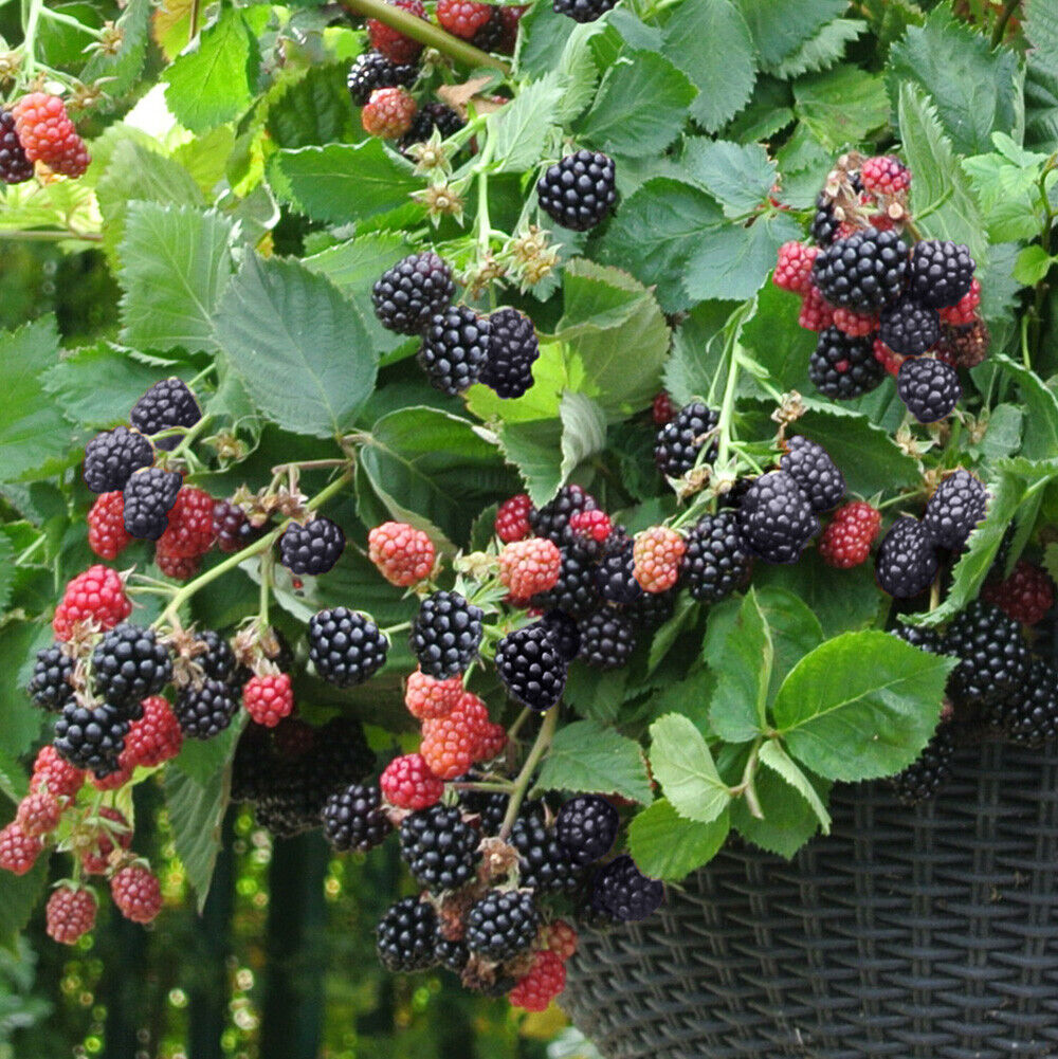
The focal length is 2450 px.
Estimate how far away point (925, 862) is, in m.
0.701
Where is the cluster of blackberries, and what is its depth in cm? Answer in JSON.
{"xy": [883, 293], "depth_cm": 64.3}
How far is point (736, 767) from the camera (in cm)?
67.7
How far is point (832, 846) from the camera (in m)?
0.705
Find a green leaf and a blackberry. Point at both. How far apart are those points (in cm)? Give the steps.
Green leaf: at (860, 706), depth ~ 65.4 cm
Blackberry: at (985, 656), depth ~ 66.2 cm
Offset across the image ~ 3.7 cm
Depth offset = 66.2 - 65.4 = 0.8 cm
Total distance = sqrt(offset across the image**2 + depth offset**2) = sqrt(3.7**2 + 0.8**2) = 3.8 cm
